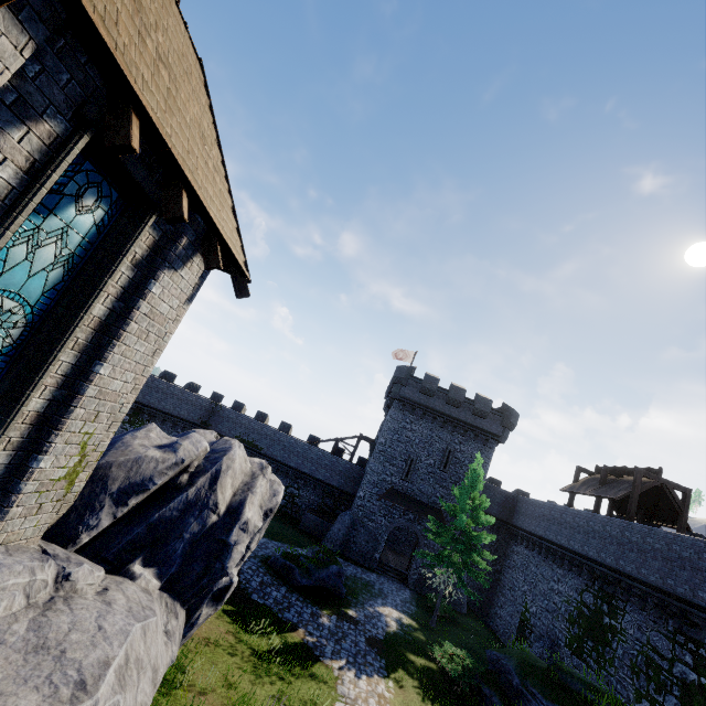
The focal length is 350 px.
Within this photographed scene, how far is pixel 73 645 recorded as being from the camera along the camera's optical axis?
4133 mm

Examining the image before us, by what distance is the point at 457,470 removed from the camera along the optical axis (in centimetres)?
3127

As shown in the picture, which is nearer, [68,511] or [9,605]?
[9,605]

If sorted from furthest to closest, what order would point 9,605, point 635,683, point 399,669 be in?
point 635,683 → point 399,669 → point 9,605

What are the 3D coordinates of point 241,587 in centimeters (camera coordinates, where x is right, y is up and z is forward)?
(-500, -1047, 1577)

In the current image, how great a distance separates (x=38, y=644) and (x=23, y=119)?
223 inches

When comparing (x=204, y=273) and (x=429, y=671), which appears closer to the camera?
(x=204, y=273)

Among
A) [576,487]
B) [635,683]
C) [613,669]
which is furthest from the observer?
[576,487]

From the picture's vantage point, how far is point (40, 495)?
5.23 m

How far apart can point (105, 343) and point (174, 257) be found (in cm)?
176

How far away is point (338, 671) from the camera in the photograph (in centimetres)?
1334

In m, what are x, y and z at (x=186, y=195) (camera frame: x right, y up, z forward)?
(-2.66, 2.52, 5.66)

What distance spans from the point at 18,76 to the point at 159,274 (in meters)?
2.79

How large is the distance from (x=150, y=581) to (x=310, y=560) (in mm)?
14899

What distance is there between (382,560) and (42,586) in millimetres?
29998

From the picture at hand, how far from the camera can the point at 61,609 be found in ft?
15.1

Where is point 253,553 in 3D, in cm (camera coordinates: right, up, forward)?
(-559, -1120, 1975)

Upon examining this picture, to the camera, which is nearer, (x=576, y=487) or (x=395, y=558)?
(x=576, y=487)

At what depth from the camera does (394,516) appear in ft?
99.3

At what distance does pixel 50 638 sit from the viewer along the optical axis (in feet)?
13.5

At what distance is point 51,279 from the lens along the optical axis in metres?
4.56

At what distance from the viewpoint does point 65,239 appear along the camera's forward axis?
4.54 metres

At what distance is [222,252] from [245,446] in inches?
1223
